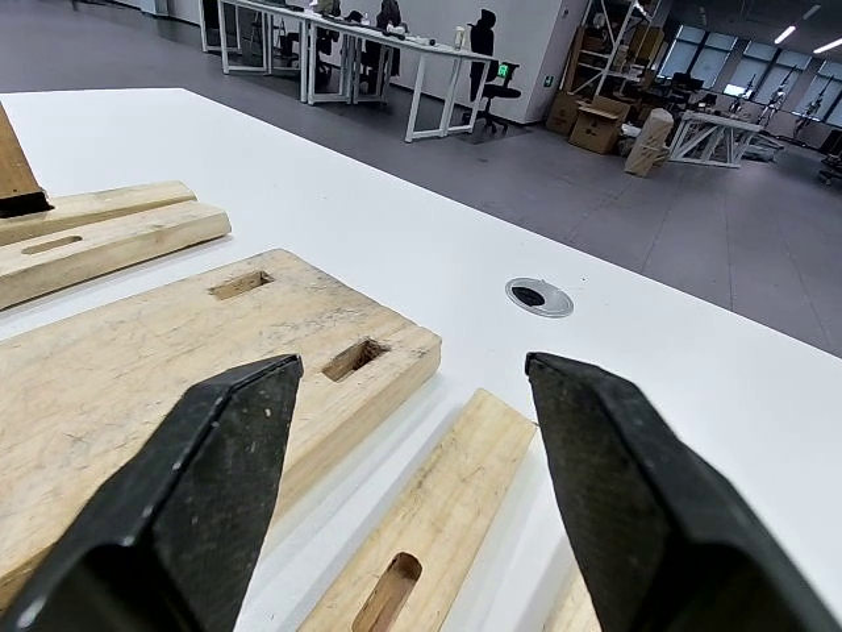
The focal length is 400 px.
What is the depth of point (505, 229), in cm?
43.4
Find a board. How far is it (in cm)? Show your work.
Position in the image: (401, 579)
Opposite edges: (391, 508), (469, 567)
Size in the image = √((469 - 391)² + (567 - 508)²) = 98 px
Real size ≈ 3.3 cm
Distance = focal length × real size / size in the image = 400 × 3.3 / 98 = 13.5 cm
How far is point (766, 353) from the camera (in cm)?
32.9
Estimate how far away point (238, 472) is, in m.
0.070
